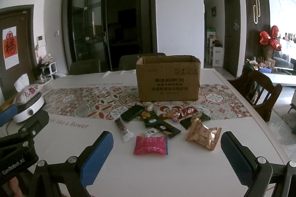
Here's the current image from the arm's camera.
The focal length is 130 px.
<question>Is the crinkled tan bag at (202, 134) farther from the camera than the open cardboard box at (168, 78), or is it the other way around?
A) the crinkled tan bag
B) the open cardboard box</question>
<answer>B) the open cardboard box</answer>
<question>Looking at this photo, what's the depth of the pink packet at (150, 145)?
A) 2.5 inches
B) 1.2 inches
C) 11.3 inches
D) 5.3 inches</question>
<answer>C) 11.3 inches</answer>
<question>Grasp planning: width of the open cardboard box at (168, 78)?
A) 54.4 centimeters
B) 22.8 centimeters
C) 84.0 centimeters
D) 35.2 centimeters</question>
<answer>B) 22.8 centimeters</answer>
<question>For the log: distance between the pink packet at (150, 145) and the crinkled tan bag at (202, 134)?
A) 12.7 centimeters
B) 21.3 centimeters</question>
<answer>A) 12.7 centimeters</answer>
